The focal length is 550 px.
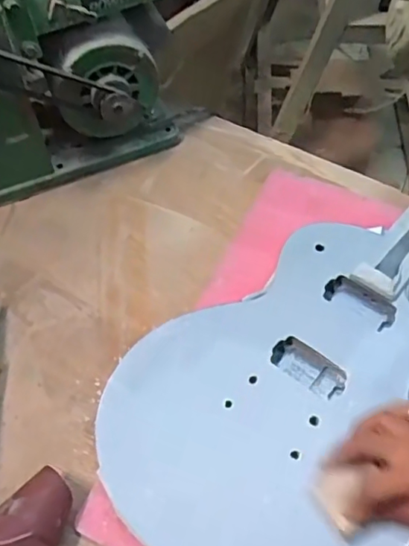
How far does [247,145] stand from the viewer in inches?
32.92

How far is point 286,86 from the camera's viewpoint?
177.0 cm

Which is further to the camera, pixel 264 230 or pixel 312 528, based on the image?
pixel 264 230

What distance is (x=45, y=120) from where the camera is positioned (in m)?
0.764

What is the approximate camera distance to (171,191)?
0.788m

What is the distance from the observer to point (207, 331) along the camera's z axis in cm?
60.5

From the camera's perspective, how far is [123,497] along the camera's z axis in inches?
20.29

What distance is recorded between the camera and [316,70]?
1280 millimetres

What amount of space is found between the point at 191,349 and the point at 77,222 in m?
0.282

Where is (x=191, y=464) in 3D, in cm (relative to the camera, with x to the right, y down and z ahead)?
(-1.3, 18.6, 52.5)

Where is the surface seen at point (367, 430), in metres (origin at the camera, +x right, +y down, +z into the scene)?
(0.146, 0.142, 0.484)

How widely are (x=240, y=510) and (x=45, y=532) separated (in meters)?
0.179

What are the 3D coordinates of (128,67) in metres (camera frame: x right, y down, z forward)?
(-0.097, -0.262, 0.717)

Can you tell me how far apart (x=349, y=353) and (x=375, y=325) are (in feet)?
0.209

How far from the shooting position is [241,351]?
58.7cm

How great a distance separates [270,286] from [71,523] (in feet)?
1.088

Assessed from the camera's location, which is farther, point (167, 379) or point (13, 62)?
point (13, 62)

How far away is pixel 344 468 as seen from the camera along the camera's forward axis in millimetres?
497

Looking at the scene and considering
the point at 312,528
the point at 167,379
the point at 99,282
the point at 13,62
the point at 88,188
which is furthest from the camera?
the point at 88,188

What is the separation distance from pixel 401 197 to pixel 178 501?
0.500 meters

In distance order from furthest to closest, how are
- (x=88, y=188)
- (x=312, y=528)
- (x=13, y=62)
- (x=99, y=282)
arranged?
(x=88, y=188), (x=99, y=282), (x=13, y=62), (x=312, y=528)

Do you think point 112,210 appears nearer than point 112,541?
No

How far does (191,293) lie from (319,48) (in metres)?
0.788
